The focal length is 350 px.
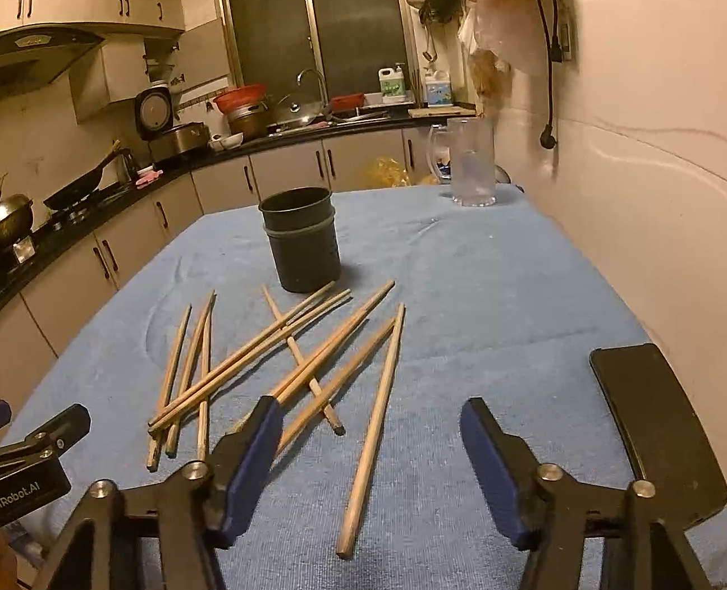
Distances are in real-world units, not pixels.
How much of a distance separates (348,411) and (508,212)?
43.5cm

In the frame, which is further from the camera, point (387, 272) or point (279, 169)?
point (279, 169)

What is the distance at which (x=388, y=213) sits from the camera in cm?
56.5

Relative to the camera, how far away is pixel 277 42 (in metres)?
1.70

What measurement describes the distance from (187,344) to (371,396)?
21.3 cm

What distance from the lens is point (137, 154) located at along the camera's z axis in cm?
161.5

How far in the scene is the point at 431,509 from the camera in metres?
0.17

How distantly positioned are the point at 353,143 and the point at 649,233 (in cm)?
133.7

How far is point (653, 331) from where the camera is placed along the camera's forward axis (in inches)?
14.83

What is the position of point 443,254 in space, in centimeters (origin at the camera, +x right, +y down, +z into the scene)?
(10.0, -5.1, 42.1)

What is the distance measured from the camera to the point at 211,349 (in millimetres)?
320

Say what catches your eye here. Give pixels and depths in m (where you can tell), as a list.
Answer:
- black phone (658, 430)
- table (489, 284): 0.351 m
- dark round holder cup (301, 239): 0.351 m
- clear glass jug (470, 161)

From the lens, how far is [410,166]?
1.51 metres

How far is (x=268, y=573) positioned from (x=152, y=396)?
0.671 feet

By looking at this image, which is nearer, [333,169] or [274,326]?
[274,326]

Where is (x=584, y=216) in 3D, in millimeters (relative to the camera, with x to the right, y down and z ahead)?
(440, -163, 577)

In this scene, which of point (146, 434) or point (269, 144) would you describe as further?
point (269, 144)

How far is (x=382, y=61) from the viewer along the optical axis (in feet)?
5.80
